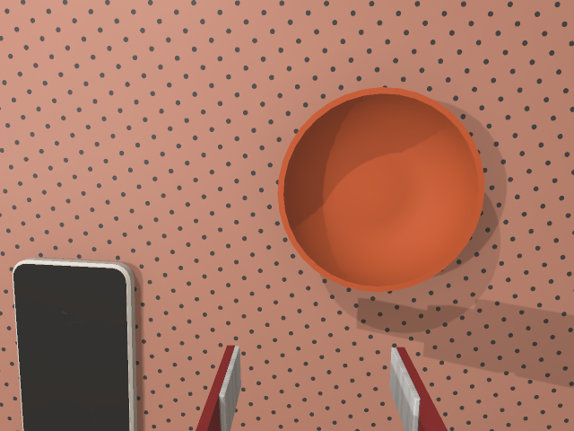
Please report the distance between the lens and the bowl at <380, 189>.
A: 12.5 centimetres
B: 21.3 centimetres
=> B
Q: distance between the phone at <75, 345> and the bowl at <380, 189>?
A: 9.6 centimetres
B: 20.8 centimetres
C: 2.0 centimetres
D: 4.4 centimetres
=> B
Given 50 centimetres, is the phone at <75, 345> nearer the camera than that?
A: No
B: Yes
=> B
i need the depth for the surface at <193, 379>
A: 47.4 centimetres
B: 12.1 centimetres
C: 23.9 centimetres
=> C
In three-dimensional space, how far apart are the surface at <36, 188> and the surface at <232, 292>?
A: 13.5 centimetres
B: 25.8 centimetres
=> A
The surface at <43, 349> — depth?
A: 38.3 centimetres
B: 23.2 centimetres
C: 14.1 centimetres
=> B
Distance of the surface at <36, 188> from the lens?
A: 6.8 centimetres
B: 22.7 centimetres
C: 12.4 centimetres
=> B
